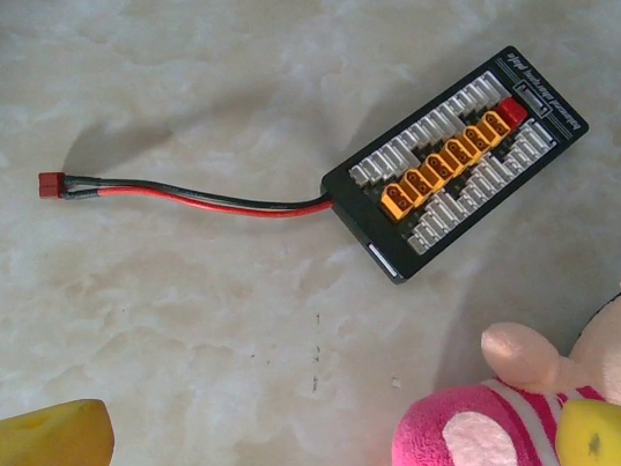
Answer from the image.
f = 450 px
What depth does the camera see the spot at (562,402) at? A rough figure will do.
about 6 inches
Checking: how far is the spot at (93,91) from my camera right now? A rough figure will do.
about 10 inches
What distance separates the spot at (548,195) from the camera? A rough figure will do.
about 10 inches
